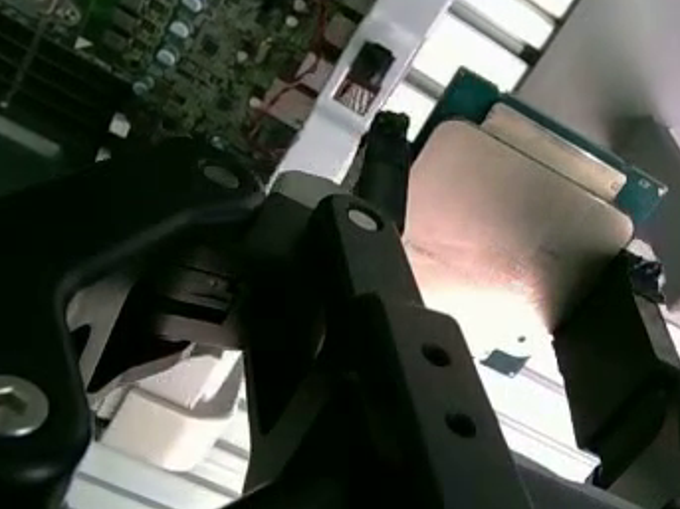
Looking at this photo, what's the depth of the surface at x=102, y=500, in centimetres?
I'd estimate 56.0 centimetres.
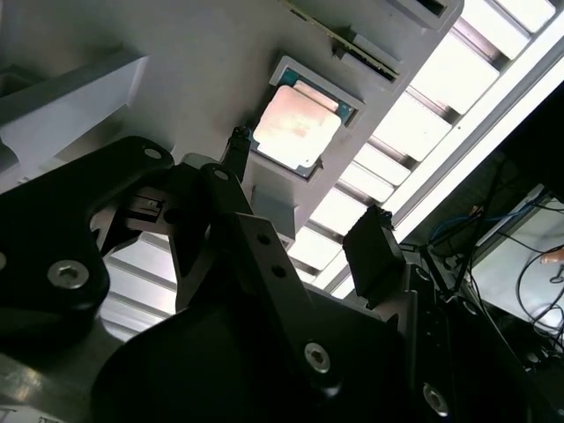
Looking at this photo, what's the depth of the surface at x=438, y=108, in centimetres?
I'd estimate 22.6 centimetres.
